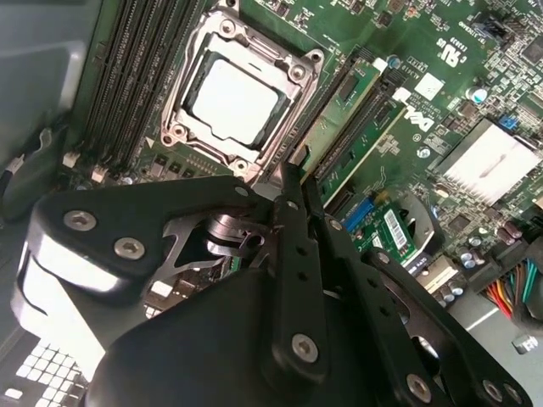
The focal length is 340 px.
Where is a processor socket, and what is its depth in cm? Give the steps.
Position in the image: (242, 92)
Opposite edges: (200, 152), (267, 38)
Apparent size = √((267 − 200)² + (152 − 38)²) = 132 px
True size ≈ 8.2 cm
Depth = focal length × true size ÷ apparent size = 340 × 8.2 ÷ 132 = 21.1 cm
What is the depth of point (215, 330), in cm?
6.9
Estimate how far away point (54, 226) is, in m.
0.069
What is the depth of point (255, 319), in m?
0.076
